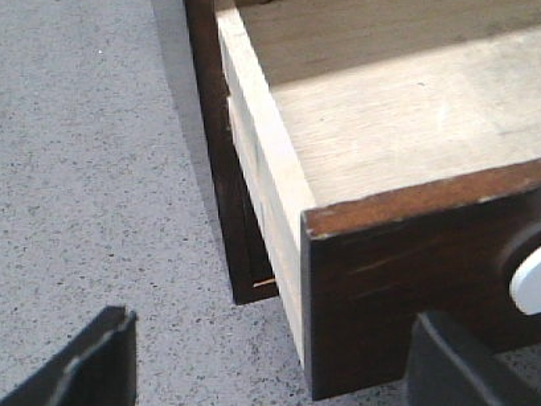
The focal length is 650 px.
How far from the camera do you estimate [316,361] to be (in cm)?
18.9

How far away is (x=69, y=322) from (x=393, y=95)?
0.222 m

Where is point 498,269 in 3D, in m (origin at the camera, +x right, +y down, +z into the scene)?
(0.061, 0.018, 0.177)

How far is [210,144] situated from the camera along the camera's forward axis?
29.3 cm

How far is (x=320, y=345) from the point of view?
18.4 centimetres

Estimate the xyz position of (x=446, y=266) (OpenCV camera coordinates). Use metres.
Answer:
(0.046, 0.016, 0.171)

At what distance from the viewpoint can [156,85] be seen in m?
0.545

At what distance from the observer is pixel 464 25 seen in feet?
1.021

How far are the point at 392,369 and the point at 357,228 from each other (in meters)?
0.067

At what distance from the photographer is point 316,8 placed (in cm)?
30.0

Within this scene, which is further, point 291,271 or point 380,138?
point 380,138

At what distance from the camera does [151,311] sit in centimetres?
37.6

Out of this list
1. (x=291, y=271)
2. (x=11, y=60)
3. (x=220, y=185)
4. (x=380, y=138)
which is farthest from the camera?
(x=11, y=60)

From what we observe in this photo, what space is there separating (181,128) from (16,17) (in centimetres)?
27.0

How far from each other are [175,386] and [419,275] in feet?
0.675

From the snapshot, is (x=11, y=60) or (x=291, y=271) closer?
(x=291, y=271)

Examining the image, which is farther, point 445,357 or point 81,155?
point 81,155

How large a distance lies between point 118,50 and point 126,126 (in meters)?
0.119

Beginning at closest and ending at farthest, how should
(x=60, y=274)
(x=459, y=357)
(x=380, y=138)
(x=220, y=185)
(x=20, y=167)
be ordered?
(x=459, y=357) → (x=380, y=138) → (x=220, y=185) → (x=60, y=274) → (x=20, y=167)

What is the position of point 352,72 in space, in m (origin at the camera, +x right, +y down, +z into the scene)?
(0.037, -0.059, 0.289)

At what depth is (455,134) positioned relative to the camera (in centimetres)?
27.3

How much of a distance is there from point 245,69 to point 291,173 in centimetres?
5.3

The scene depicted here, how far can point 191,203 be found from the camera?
43.8 cm
